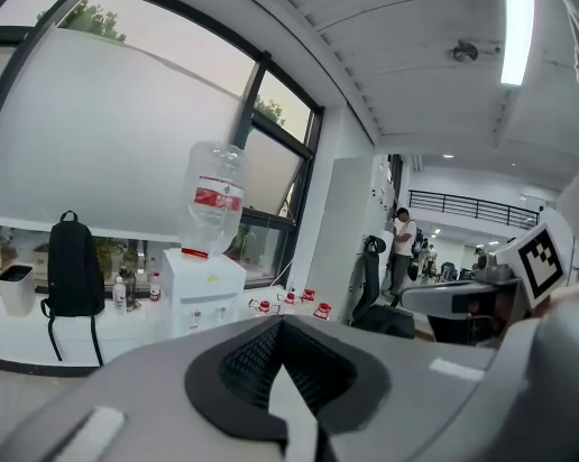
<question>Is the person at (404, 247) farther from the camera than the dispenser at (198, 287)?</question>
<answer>Yep</answer>
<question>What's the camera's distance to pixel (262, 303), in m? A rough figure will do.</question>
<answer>1.10 m</answer>
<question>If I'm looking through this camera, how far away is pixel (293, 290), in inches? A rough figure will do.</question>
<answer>69 in</answer>
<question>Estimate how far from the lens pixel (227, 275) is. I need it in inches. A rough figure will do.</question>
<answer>25 in</answer>
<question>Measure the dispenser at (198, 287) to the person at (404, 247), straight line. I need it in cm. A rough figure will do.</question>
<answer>290 cm</answer>
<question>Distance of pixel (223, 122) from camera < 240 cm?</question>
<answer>Yep</answer>
